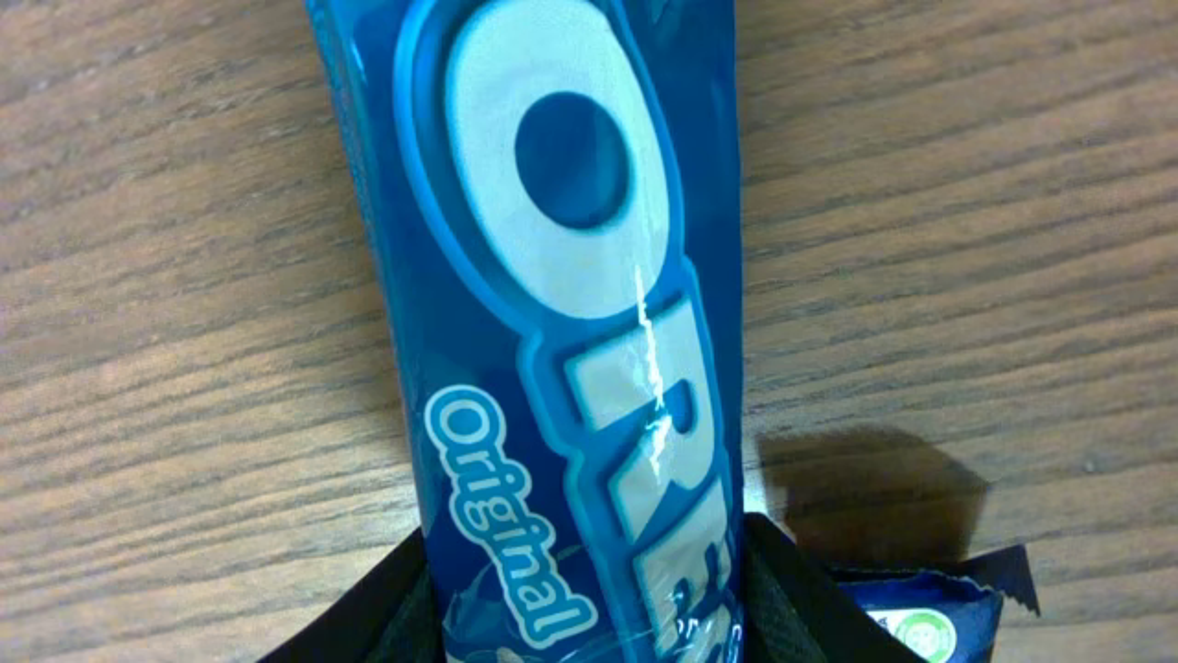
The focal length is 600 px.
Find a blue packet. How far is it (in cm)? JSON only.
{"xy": [538, 111], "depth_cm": 5.5}
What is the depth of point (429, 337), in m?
0.061
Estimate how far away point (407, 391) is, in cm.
6.5
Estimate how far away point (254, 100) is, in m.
0.093
